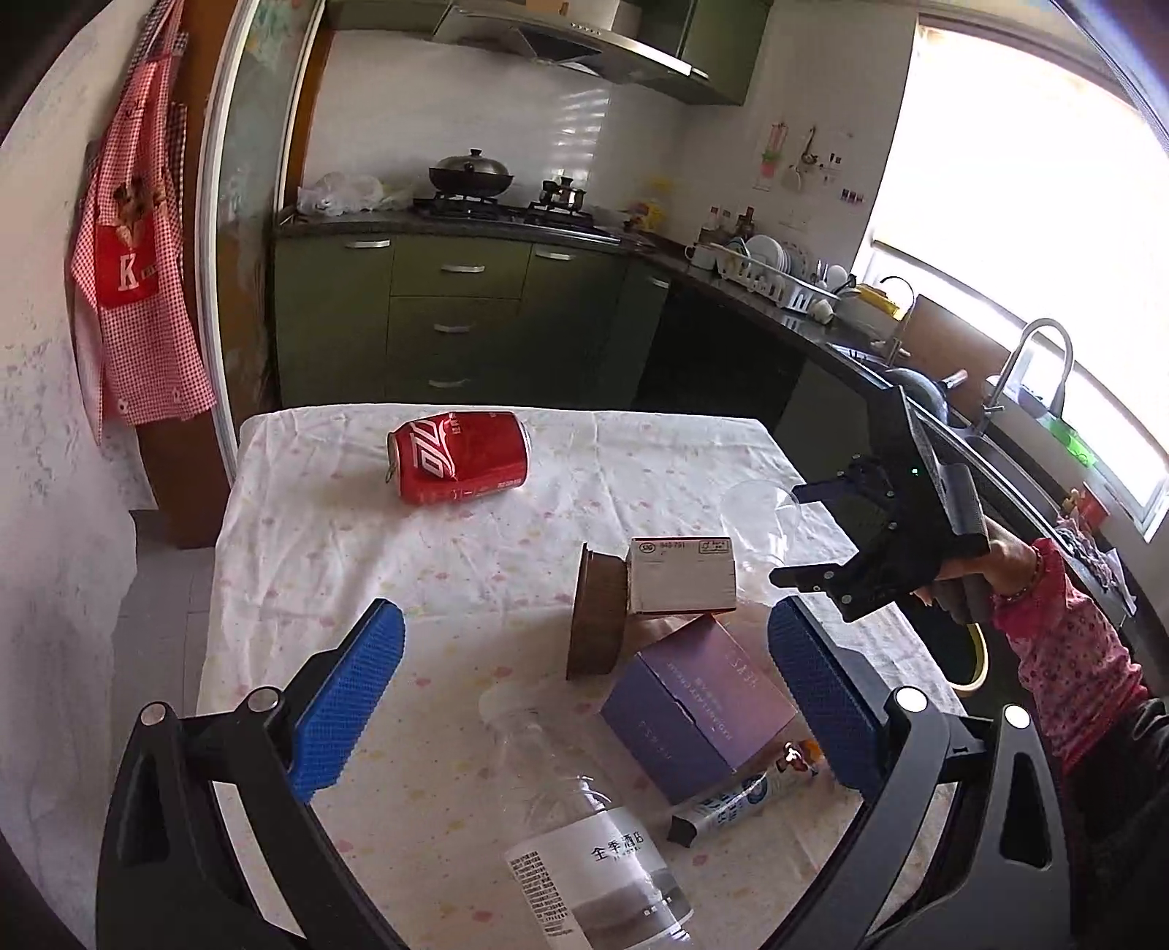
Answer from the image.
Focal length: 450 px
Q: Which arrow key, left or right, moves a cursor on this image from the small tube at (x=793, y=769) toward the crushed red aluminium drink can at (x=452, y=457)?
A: left
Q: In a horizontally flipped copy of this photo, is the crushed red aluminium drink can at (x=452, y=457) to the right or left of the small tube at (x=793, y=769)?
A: right
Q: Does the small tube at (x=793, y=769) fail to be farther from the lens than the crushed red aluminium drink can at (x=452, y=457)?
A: yes
